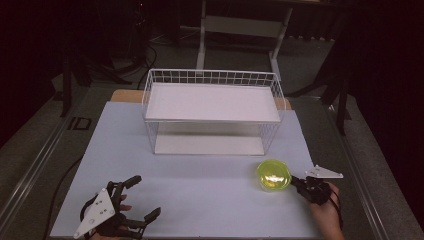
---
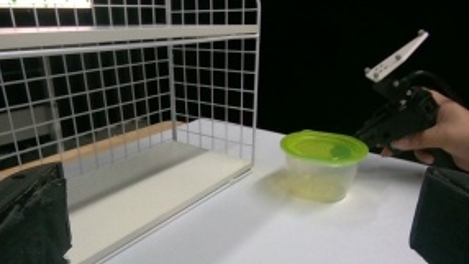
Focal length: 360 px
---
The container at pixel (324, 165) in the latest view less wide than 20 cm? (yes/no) Yes.
